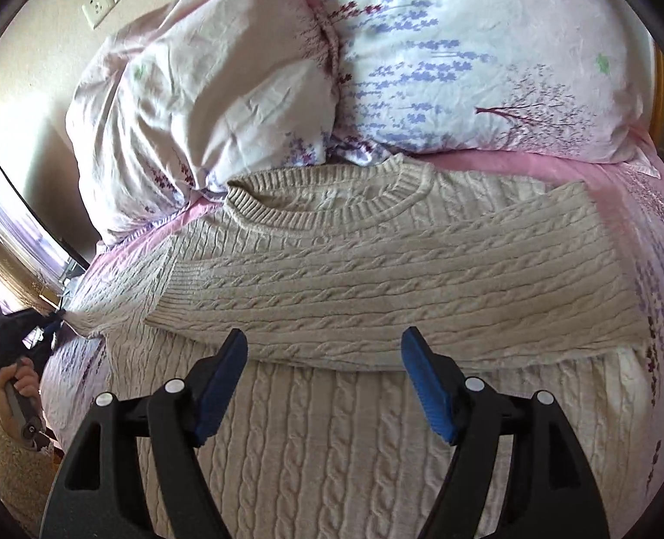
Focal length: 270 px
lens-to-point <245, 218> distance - 27.3 centimetres
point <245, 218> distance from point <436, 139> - 21.6 centimetres
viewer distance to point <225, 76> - 19.4 centimetres
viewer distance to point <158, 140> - 23.4 centimetres
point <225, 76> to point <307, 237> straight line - 18.4 centimetres
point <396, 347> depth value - 15.1 centimetres
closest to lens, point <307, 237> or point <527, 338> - Point <527, 338>
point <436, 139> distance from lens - 22.5 centimetres
